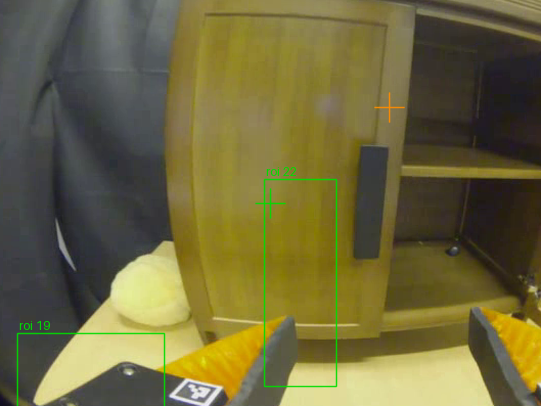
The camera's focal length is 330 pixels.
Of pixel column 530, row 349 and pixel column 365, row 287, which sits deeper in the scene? Pixel column 365, row 287
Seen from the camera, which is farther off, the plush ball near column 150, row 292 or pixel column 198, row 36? The plush ball near column 150, row 292
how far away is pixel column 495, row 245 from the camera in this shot About 58.7 cm
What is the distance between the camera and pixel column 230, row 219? About 41.9 cm
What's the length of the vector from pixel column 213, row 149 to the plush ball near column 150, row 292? About 40.4 cm
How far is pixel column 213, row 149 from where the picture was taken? About 39.0 cm
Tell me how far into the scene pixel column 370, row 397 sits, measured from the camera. About 45.4 cm
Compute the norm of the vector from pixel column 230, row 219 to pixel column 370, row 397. About 40.8 cm
